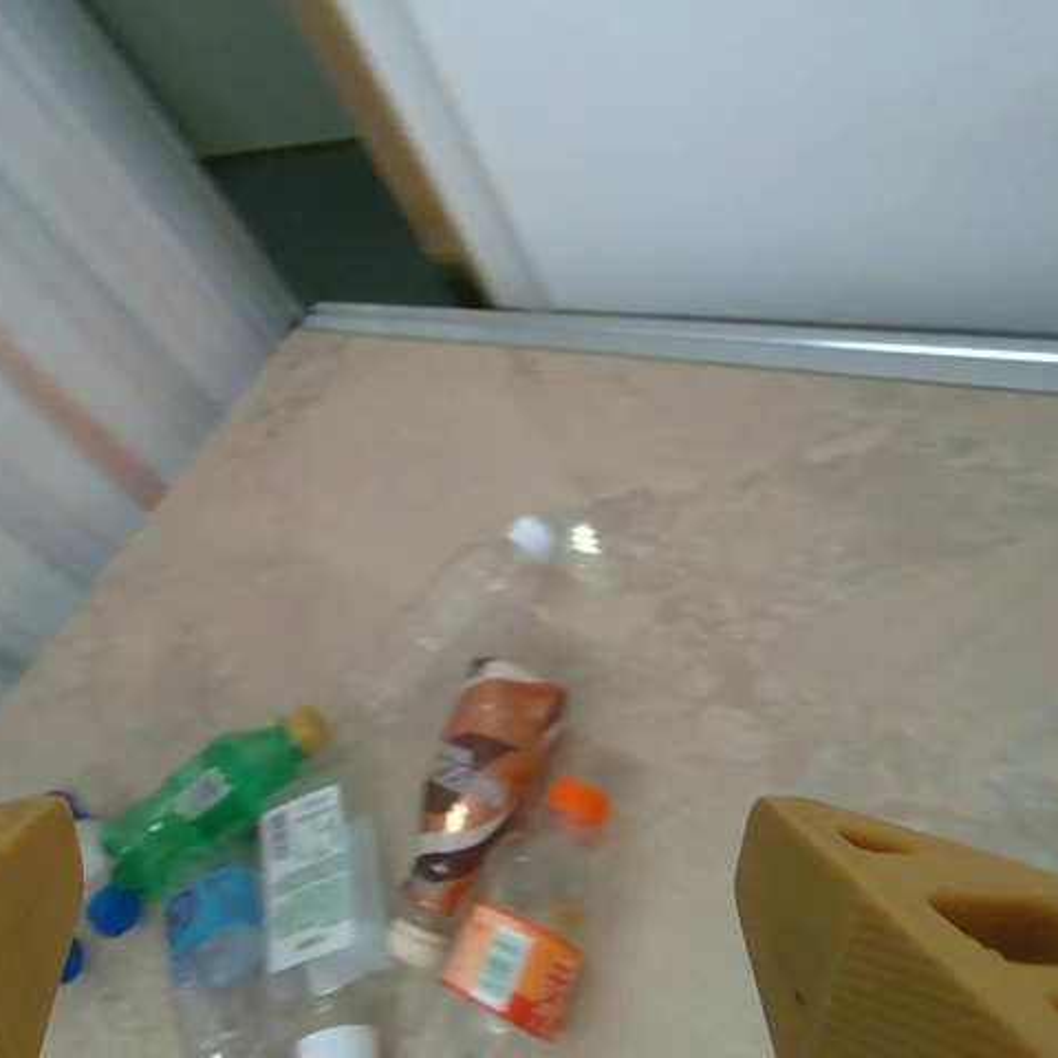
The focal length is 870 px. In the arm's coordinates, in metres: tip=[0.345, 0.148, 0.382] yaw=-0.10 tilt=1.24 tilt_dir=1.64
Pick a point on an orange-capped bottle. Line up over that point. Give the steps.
Orange-capped bottle: pixel (514, 937)
Spot straight below the gripper: below the image
Error right in the image ~ -0.101 m
Error up in the image ~ 0.087 m
Image right, in the arm's axes = (cos(yaw), sin(yaw)) = (cos(-0.10), sin(-0.10)) = (0.995, -0.100)
Image up, in the arm's axes = (-sin(yaw), cos(yaw)) = (0.100, 0.995)
Move = error right * image right + error up * image up = -0.101 * (0.995, -0.100) + 0.087 * (0.100, 0.995) = (-0.092, 0.097) m
Target = tip + move = (0.345, 0.148) + (-0.092, 0.097) = (0.253, 0.245) m
Distance to move = sqrt((-0.092)**2 + 0.097**2) = 0.134 m
Lined up before the move (within 0.02 m)? 0.134 >= 0.02, so no
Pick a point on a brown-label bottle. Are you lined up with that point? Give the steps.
Brown-label bottle: pixel (479, 794)
Spot straight below the gripper: below the image
Error right in the image ~ -0.118 m
Error up in the image ~ 0.163 m
Image right, in the arm's axes = (cos(yaw), sin(yaw)) = (cos(-0.10), sin(-0.10)) = (0.995, -0.100)
Image up, in the arm's axes = (-sin(yaw), cos(yaw)) = (0.100, 0.995)
Move = error right * image right + error up * image up = -0.118 * (0.995, -0.100) + 0.163 * (0.100, 0.995) = (-0.101, 0.174) m
Target = tip + move = (0.345, 0.148) + (-0.101, 0.174) = (0.244, 0.322) m
Distance to move = sqrt((-0.101)**2 + 0.174**2) = 0.201 m
Lined up (within 0.02 m)? 0.201 >= 0.02, so no
